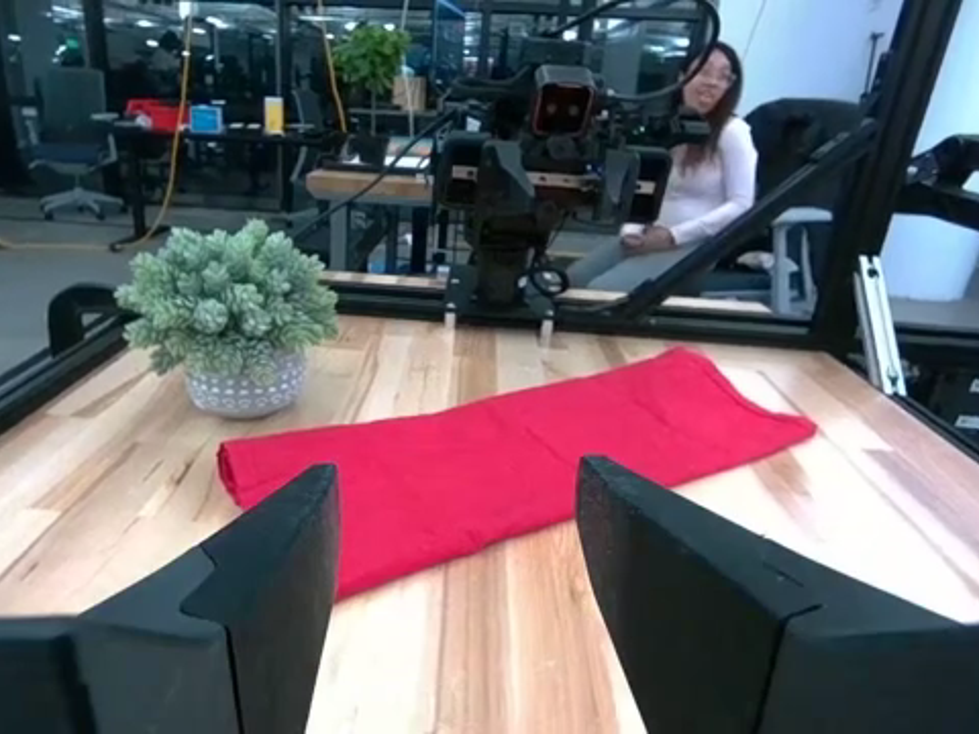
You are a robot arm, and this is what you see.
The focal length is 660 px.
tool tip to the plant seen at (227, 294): 36.8 cm
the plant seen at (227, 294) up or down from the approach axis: down
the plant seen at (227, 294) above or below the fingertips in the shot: above
